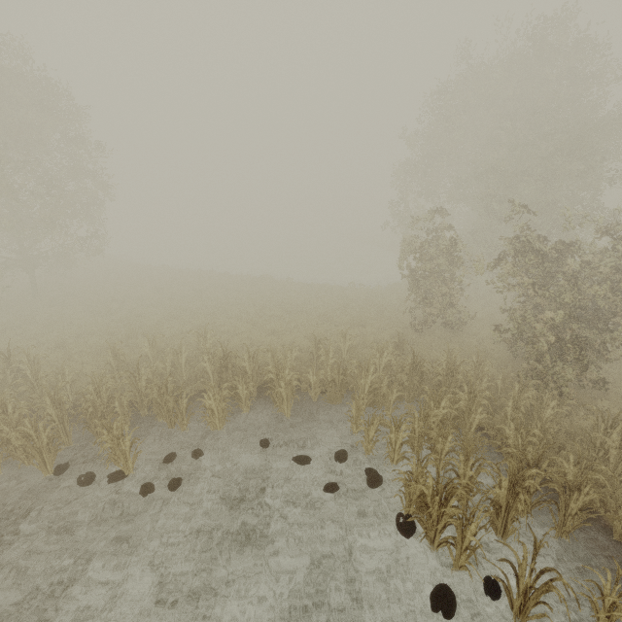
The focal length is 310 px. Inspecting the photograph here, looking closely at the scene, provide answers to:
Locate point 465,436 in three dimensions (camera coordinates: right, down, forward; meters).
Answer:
(4.25, 3.47, 8.58)

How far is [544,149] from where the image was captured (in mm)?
16422

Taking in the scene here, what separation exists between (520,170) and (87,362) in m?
23.8

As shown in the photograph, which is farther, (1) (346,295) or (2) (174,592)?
(1) (346,295)

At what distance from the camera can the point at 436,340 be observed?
46.9ft

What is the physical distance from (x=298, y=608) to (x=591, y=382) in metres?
11.1

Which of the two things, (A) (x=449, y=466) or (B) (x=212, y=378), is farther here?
(B) (x=212, y=378)

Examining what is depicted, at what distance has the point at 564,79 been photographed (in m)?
18.6

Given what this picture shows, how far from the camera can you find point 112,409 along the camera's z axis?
970 cm

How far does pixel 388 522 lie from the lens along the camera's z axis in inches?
263

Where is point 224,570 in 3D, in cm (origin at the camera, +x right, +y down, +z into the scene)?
(-163, 486, 581)

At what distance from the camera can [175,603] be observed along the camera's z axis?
535 centimetres

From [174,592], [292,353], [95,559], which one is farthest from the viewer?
[292,353]

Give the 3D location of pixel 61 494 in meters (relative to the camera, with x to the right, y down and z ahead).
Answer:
(-5.81, 4.27, 7.24)

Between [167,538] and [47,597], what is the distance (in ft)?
6.34

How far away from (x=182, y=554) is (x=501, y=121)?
25.4 m

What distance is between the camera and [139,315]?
18234 millimetres

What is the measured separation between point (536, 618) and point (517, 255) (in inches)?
354

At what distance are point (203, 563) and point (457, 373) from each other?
785 cm

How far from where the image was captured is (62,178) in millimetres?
19266

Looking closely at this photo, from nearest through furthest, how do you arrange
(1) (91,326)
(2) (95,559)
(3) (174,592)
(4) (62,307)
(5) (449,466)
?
1. (3) (174,592)
2. (2) (95,559)
3. (5) (449,466)
4. (1) (91,326)
5. (4) (62,307)

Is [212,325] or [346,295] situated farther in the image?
[346,295]

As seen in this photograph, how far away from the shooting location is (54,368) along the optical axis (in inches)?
453
